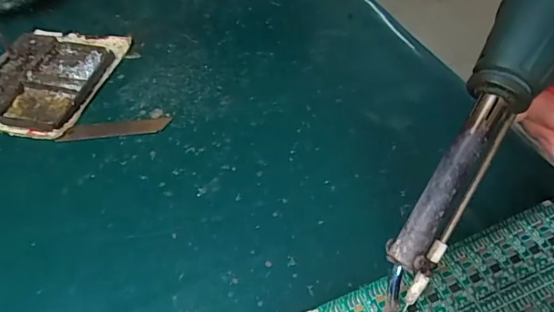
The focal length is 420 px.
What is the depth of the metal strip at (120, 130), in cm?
37.5
